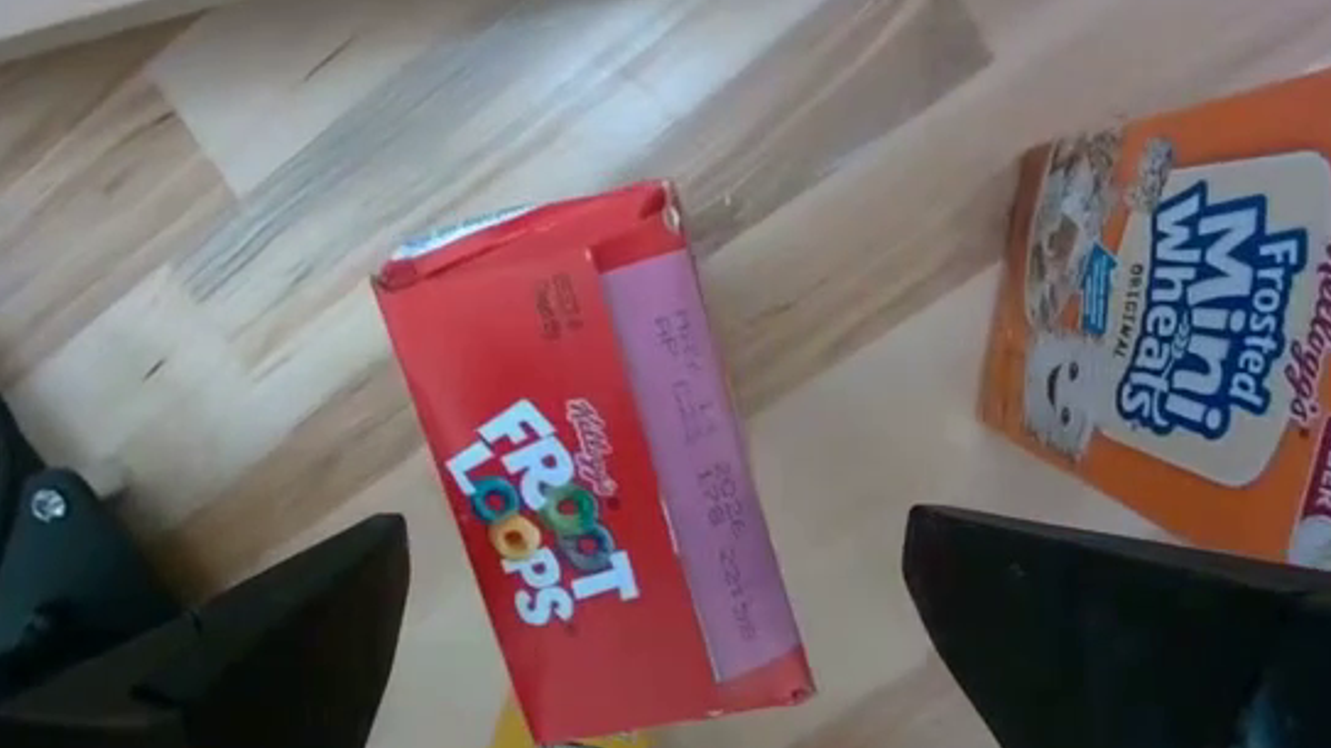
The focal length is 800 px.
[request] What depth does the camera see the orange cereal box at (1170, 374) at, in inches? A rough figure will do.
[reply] The camera is 6 inches from the orange cereal box at (1170, 374).
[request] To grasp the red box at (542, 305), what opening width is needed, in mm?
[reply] It's about 37 millimeters across.
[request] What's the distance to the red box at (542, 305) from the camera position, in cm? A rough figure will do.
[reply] Roughly 9 centimeters.
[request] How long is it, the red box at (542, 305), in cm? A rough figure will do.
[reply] Around 7 centimeters, longest side.
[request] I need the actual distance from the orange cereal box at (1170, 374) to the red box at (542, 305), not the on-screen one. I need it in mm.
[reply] Estimated: 120 millimeters.
